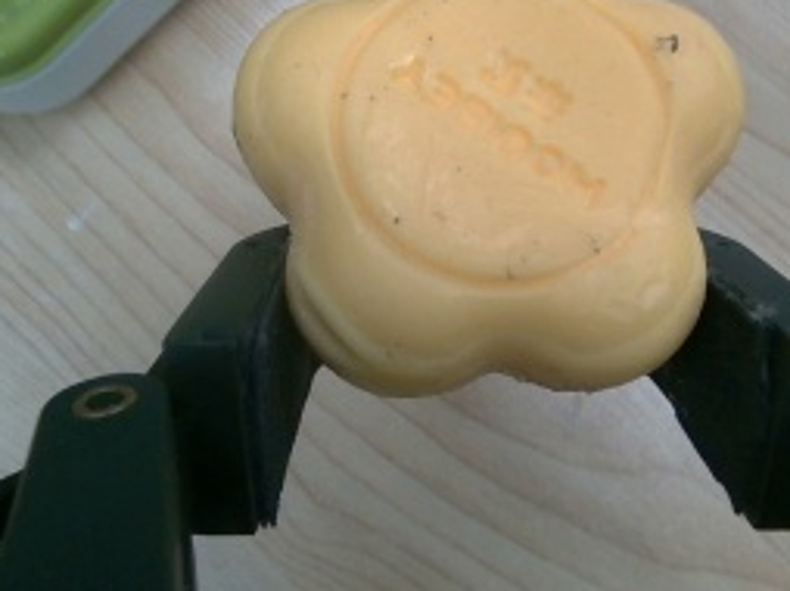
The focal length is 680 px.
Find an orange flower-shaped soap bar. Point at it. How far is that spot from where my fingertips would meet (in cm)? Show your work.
Where the fingertips would meet: pixel (497, 294), depth ≈ 11.2 cm
Orange flower-shaped soap bar: pixel (486, 107), depth ≈ 6.2 cm
Forward = object depth - fingertip depth = 6.2 - 11.2 = -5.0 cm
Right of the fingertips ≈ -0.5 cm
Down from the fingertips ≈ -2.0 cm
Total distance = √(forward² + right² + down²) = √((-5.0)² + (-0.5)² + (-2.0)²) = 5.4 cm
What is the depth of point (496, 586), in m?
0.173
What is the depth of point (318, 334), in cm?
7.0
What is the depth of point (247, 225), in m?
0.165
